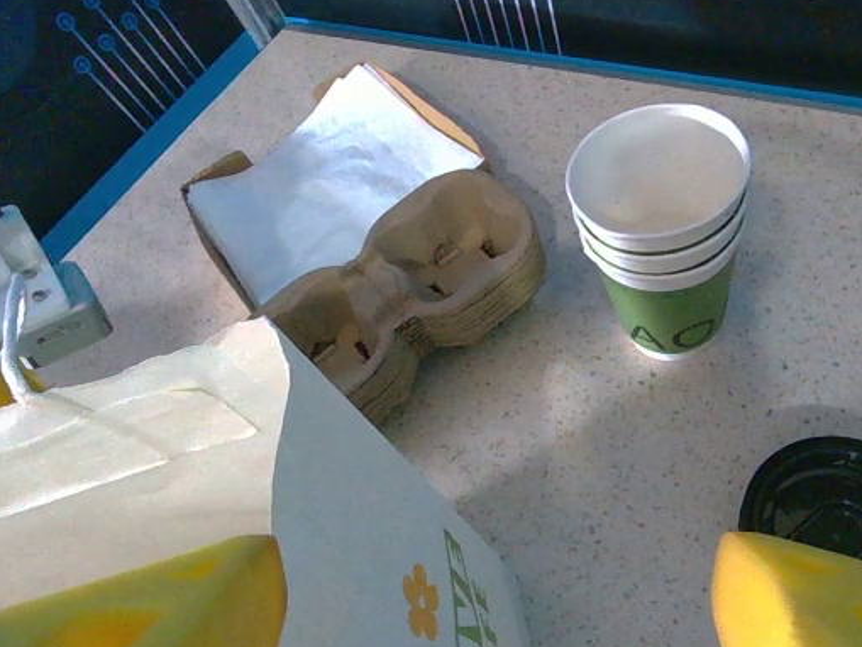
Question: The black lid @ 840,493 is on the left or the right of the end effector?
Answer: right

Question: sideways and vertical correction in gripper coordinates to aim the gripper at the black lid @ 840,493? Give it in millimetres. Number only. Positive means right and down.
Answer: 173, 149

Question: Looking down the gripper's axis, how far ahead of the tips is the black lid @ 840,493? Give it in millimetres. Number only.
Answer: 188

